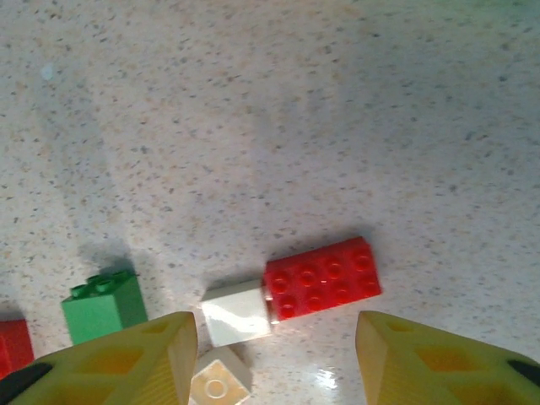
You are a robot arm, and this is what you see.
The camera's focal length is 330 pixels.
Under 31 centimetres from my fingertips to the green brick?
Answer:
Yes.
